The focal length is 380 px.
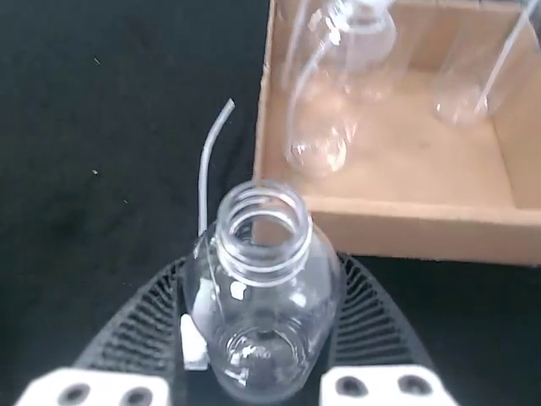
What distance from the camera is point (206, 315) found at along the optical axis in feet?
0.35

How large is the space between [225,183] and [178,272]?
3.84 inches

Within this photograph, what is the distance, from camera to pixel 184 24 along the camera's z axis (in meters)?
0.26

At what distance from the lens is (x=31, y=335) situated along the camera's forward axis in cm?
17.8

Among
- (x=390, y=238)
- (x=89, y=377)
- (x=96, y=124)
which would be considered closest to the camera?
(x=89, y=377)

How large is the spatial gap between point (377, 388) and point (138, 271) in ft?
0.47

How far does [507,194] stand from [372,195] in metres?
0.07

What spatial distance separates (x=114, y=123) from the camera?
0.745 ft

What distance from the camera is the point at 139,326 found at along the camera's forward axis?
9.6 centimetres

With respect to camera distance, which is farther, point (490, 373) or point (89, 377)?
point (490, 373)

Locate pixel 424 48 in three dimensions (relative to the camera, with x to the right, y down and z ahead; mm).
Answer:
(99, -93, 239)

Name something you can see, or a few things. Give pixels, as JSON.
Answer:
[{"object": "open bottle", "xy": [263, 292]}]

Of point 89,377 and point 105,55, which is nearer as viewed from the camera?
point 89,377

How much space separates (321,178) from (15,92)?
0.19m

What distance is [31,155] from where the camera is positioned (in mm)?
217

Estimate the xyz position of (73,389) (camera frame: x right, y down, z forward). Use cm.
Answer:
(-3.8, 3.7, 7.5)

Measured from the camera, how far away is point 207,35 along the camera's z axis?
0.26 m

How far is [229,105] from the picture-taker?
0.23m
